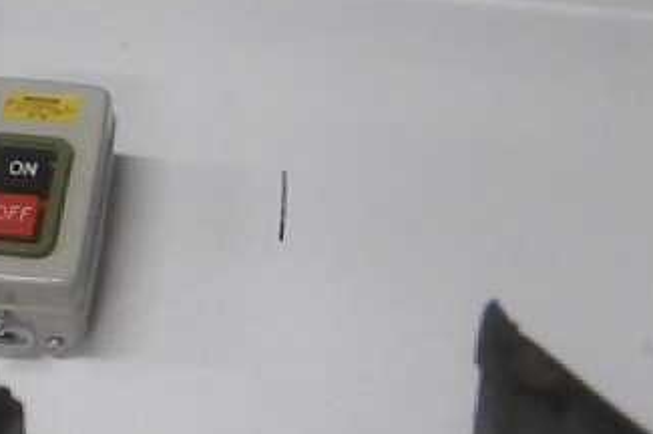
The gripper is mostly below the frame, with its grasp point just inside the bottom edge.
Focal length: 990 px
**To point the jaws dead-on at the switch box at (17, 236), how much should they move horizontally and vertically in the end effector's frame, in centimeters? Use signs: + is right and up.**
[-7.7, -8.0]

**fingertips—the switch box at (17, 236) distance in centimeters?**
24.2

